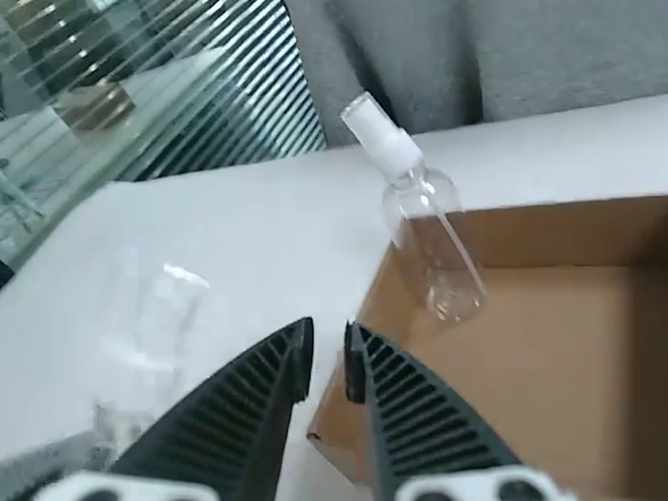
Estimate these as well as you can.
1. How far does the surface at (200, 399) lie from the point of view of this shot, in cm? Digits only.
10.2
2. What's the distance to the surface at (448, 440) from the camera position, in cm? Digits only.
8.9
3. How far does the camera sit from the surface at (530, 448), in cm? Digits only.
26.4
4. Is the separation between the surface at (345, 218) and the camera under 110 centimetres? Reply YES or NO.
YES.
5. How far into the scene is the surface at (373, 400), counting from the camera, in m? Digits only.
0.105
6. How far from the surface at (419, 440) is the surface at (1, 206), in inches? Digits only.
31.7
